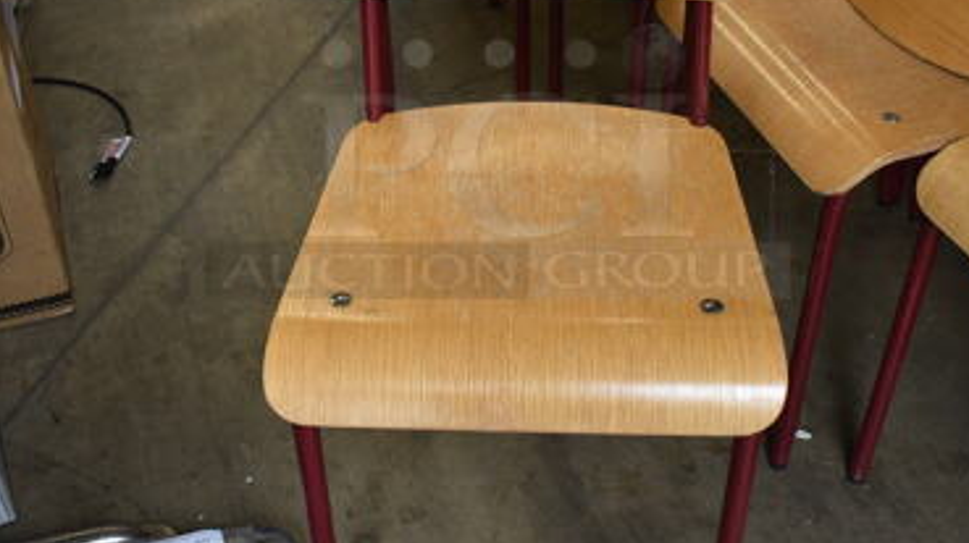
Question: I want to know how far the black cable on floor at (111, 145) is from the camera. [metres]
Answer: 2.00 m

